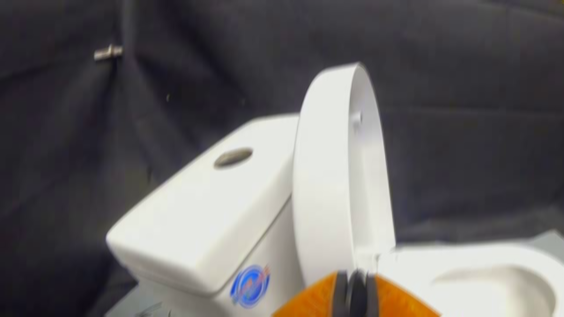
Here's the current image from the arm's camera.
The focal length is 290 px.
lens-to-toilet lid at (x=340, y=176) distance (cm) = 13.5
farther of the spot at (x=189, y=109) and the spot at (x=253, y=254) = spot at (x=189, y=109)
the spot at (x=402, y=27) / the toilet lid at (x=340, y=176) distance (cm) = 69.4
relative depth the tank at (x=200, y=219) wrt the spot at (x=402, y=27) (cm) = -42.7
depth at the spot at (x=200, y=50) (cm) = 83.1
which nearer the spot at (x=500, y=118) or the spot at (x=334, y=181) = spot at (x=334, y=181)
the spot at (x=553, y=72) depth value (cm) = 52.9
